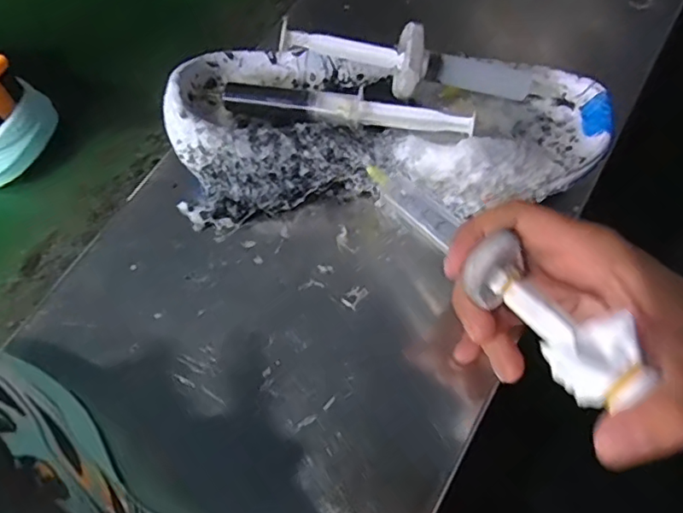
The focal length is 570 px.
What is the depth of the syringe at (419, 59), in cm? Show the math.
Edges: (284, 17), (531, 87)
Actual size ≈ 14.1 cm
Apparent size = √((531 − 284)² + (87 − 17)²) = 257 px
Distance from the camera = focal length × actual size / apparent size = 570 × 14.1 / 257 = 31.3 cm
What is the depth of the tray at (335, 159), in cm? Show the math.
Edges: (169, 142), (613, 125)
Actual size ≈ 25.4 cm
Apparent size = √((613 − 169)² + (142 − 125)²) = 444 px
Distance from the camera = focal length × actual size / apparent size = 570 × 25.4 / 444 = 32.6 cm
